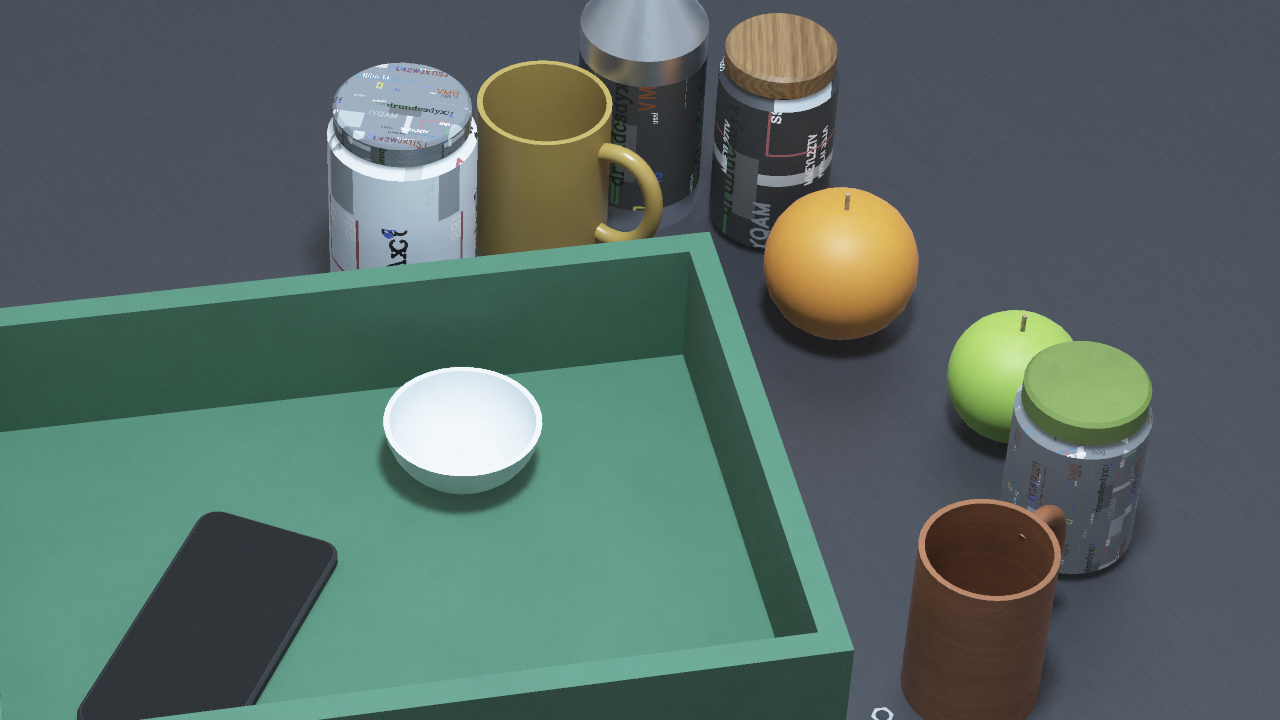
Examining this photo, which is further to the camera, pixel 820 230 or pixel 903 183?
pixel 903 183

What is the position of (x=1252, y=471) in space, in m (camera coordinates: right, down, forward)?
(0.317, 0.058, 1.879)

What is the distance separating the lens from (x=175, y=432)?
186.3 centimetres

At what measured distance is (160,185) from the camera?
201.2 cm

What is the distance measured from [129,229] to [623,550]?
360mm

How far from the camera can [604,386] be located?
6.241ft

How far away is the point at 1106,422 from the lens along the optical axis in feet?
5.734

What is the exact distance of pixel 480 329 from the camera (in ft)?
6.169

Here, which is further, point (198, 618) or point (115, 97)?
point (115, 97)

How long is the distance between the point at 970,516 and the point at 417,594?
10.87 inches

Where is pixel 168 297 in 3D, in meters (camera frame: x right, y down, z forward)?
(-0.238, -0.032, 1.832)

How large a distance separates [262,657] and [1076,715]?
1.286 ft

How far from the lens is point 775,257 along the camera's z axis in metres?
1.908

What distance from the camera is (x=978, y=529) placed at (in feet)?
5.683

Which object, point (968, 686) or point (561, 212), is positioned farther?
point (561, 212)

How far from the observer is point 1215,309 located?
1.972 m

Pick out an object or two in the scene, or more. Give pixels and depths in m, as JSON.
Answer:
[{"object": "mug", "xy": [551, 162], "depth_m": 1.905}]

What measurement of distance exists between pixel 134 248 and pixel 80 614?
276 mm
